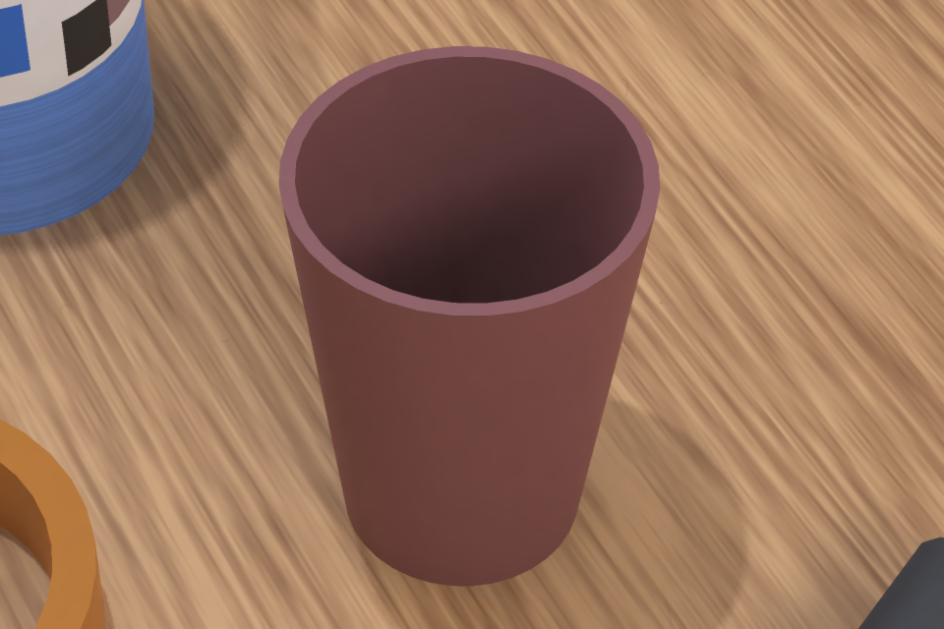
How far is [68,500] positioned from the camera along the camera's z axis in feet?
1.786

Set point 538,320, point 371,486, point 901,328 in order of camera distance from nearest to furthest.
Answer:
point 538,320 → point 371,486 → point 901,328

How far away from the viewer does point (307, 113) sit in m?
0.519

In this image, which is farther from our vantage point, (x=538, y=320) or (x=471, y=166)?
(x=471, y=166)

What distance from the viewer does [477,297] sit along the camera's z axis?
57.0 cm

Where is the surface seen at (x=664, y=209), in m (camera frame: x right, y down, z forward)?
(0.045, -0.024, 0.636)

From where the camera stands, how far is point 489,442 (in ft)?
1.701

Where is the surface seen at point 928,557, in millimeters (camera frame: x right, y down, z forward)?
(90, 48, 540)

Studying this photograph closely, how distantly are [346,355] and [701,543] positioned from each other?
0.102 m

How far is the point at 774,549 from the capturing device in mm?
570

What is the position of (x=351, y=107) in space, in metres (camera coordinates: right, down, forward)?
(-0.023, -0.040, 0.526)

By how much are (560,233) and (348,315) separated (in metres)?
0.068

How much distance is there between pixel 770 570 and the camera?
0.566 metres

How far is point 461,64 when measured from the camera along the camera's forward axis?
0.531 metres

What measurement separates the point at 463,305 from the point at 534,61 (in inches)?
2.58

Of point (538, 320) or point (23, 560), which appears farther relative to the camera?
point (23, 560)

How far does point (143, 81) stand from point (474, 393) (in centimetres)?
16.4

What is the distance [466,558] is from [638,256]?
8.5 centimetres

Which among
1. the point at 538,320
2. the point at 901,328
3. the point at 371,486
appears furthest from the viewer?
the point at 901,328

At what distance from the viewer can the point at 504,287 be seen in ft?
1.860

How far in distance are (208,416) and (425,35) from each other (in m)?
0.131

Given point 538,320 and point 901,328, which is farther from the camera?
point 901,328

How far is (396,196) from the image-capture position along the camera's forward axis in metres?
0.548
